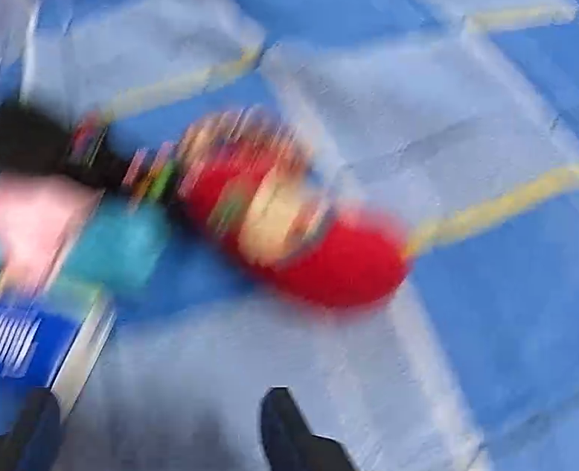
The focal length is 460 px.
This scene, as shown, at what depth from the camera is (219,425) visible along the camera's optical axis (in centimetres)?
17.4

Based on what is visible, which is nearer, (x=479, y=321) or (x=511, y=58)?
(x=479, y=321)

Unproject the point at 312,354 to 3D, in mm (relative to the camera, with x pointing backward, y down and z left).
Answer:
(-191, 50, -11)

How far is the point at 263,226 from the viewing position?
18.4cm

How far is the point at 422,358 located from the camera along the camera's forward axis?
189 mm

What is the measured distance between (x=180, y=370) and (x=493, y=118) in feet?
0.774

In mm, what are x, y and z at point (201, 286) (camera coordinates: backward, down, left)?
(-210, 24, 41)

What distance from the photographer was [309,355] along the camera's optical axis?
0.191 m

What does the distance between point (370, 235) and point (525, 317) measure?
8.9cm

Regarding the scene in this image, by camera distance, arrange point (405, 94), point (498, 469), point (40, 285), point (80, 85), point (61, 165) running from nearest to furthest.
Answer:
point (498, 469)
point (40, 285)
point (61, 165)
point (405, 94)
point (80, 85)

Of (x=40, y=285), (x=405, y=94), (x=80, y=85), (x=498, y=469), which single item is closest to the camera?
(x=498, y=469)

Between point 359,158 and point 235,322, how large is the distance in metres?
0.114

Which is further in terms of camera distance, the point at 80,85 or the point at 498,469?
the point at 80,85

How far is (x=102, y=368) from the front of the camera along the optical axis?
0.187 metres

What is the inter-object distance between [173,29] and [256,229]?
221mm

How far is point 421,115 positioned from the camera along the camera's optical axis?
0.854 feet

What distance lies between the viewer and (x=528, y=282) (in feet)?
0.676

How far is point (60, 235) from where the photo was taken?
0.193 m

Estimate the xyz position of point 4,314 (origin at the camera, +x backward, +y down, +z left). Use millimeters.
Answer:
(-173, 35, 125)

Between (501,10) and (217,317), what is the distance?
357 mm

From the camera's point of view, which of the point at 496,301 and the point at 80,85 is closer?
the point at 496,301

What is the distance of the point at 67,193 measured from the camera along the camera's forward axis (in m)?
0.208

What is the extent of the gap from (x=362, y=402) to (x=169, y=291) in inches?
4.04
